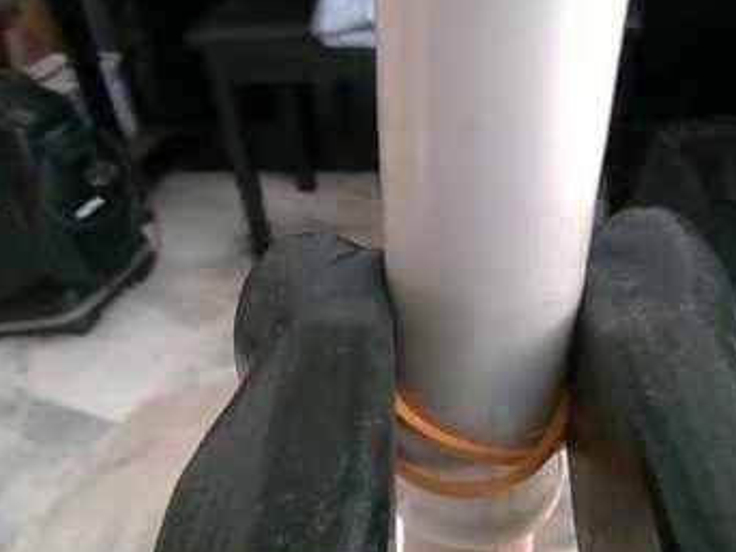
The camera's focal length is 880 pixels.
The depth of the surface at [24, 452] is one hundred thirty-two centimetres.
Comparing how far the surface at [432, 245] and the surface at [322, 1] are from the camera, the nearer is the surface at [432, 245].
For the surface at [666, 241] versus the surface at [56, 550], the deeper object is the surface at [56, 550].
As the crow flies, the surface at [666, 241] to the surface at [24, 452] is one hundred thirty-six centimetres.
The z-distance from the camera to the surface at [410, 140] is seven centimetres.
The depth of the surface at [586, 7] is seven centimetres.
